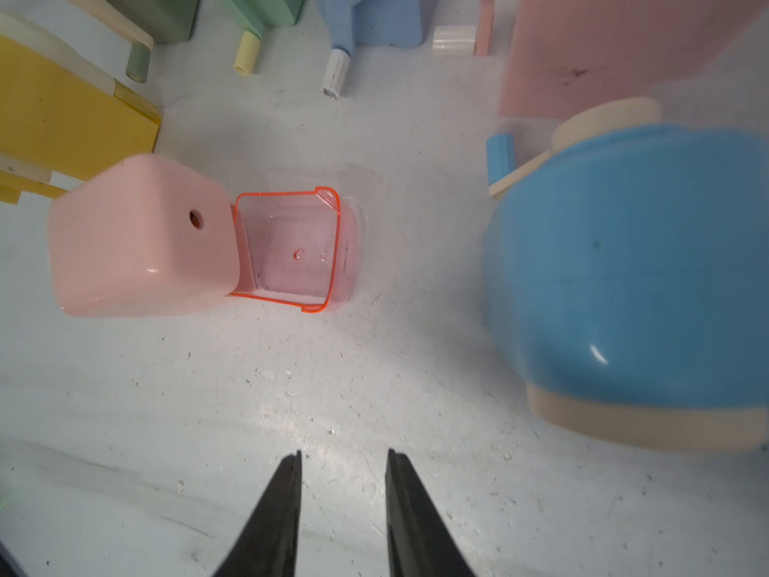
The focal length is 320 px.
Question: Is the blue sharpener at (634, 279) to the gripper's left or to its right?
Answer: right

Question: In camera terms, does the TCP go up or down to point at the blue sharpener at (634, 279)?
Answer: up

Question: Estimate the distance from the camera to the blue sharpener at (634, 279). Measure in m.
Answer: 0.072 m

